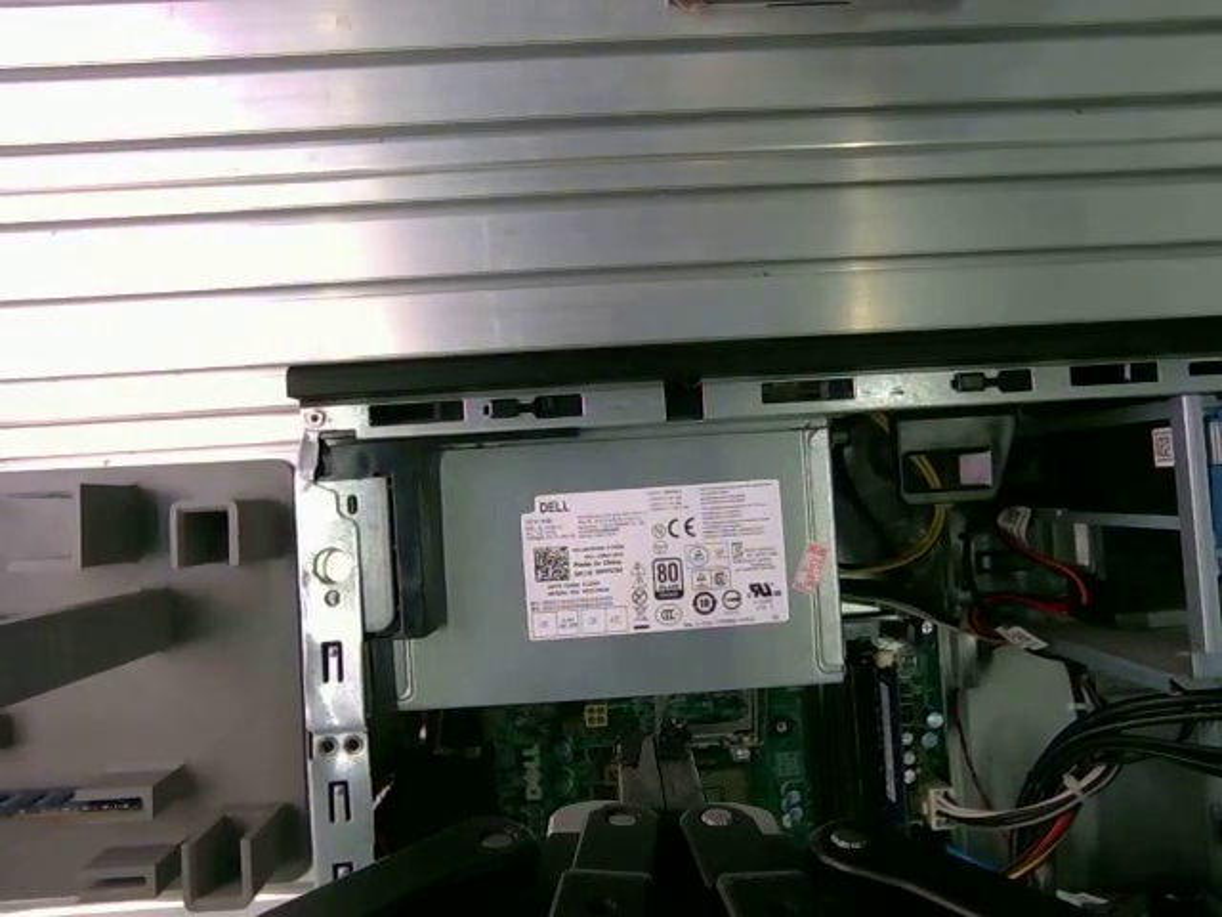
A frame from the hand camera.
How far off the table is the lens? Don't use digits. Thirty-eight centimetres
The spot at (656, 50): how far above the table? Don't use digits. Zero centimetres
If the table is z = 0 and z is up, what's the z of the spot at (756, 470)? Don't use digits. Sixteen centimetres
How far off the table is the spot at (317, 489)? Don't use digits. Seventeen centimetres
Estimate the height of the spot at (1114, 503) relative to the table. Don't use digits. Twelve centimetres
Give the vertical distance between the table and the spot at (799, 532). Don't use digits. Sixteen centimetres
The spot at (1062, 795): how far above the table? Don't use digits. Seven centimetres
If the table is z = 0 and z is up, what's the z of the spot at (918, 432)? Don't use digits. Fifteen centimetres
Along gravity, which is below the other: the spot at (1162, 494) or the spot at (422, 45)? The spot at (422, 45)
